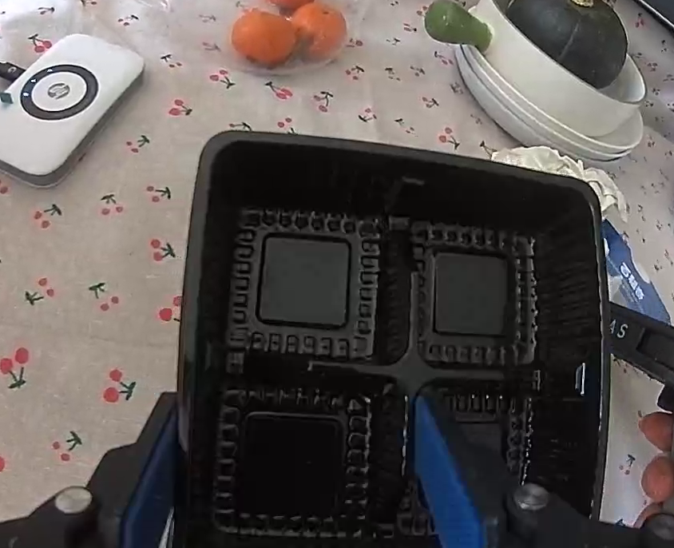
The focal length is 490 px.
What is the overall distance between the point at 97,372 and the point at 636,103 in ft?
1.23

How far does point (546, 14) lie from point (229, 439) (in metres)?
0.34

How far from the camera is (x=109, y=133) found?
0.23 m

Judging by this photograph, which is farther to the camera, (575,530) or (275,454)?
(275,454)

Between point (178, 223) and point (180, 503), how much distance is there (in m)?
0.15

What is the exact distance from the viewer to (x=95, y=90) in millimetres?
217

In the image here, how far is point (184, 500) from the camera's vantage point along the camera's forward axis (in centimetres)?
10.2

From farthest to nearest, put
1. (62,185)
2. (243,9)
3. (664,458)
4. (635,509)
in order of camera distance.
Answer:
(243,9), (635,509), (62,185), (664,458)

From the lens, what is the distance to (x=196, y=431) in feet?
0.36

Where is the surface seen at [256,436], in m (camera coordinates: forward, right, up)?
(0.127, -0.021, -0.044)

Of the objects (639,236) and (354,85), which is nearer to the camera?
(354,85)

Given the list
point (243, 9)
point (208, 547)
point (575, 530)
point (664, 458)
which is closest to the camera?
point (575, 530)

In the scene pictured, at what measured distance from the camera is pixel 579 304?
5.17 inches

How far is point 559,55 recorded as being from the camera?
297mm

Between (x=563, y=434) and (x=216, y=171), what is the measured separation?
122mm

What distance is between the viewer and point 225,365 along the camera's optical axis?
0.13 m

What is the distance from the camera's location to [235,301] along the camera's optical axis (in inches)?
5.17

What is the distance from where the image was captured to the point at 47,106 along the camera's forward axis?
0.20m

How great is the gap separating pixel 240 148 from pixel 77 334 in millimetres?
116

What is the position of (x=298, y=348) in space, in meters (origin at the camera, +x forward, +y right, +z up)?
(0.132, -0.010, -0.020)

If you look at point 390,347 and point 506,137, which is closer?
point 390,347

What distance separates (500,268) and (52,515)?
0.14 metres

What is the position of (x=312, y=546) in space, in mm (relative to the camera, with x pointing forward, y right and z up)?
(116, -5, -72)
